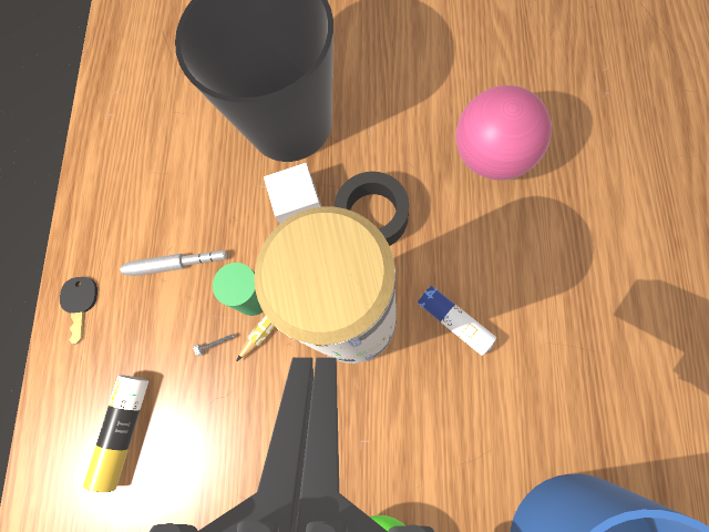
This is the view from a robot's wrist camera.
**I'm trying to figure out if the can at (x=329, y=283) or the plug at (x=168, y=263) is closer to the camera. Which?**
The can

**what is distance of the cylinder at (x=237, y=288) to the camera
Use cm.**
27.4 centimeters

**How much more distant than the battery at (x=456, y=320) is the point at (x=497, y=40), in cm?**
6.2 centimeters

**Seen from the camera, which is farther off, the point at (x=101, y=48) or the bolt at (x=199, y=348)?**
The point at (x=101, y=48)

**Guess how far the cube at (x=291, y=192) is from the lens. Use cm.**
29.6 centimeters

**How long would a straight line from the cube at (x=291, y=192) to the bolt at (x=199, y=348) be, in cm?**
11.5 centimeters

